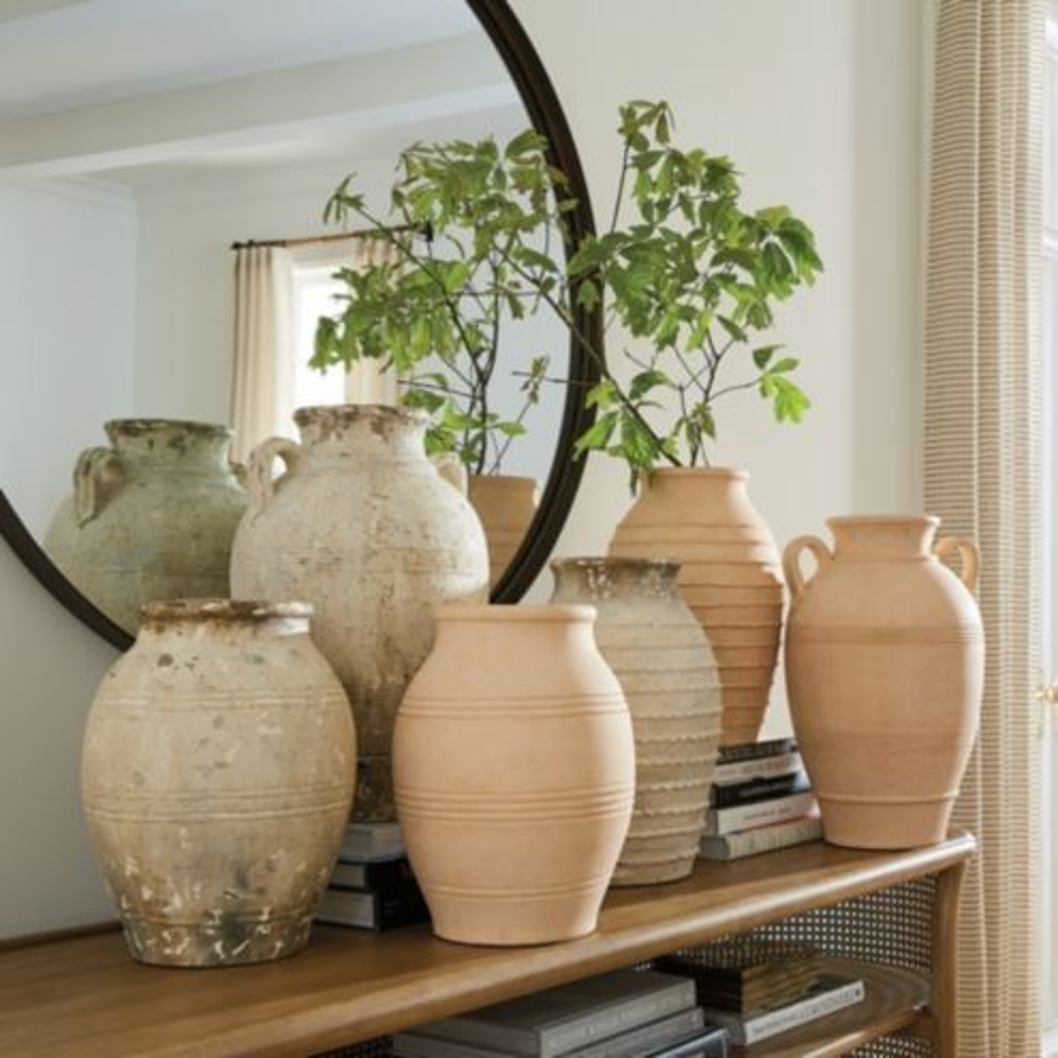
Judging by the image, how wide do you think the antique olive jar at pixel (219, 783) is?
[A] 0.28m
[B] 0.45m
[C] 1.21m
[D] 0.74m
A
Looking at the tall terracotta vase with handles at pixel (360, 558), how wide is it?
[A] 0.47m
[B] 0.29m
B
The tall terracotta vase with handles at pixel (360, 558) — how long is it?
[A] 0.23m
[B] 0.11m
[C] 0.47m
C
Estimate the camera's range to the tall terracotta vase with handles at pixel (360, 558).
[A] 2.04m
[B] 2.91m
B
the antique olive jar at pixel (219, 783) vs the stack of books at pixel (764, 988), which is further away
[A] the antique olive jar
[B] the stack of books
B
